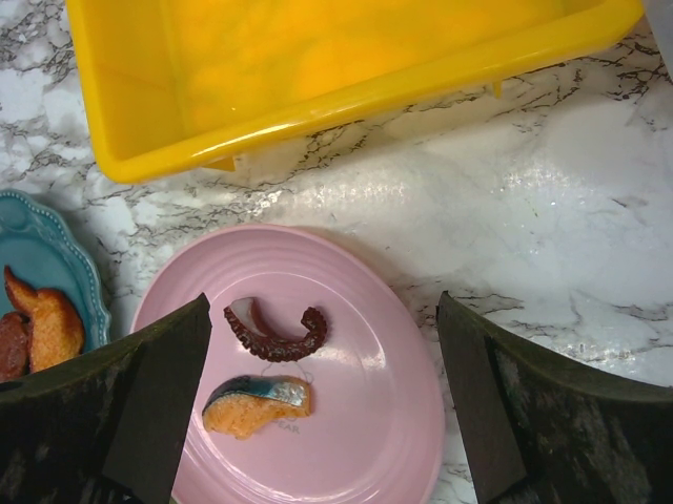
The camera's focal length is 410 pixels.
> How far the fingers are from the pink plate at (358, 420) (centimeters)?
Close to 12.1 cm.
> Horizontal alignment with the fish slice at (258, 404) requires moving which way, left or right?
I'd say left.
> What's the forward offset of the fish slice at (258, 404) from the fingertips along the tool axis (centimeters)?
About 1.0 cm, forward only.
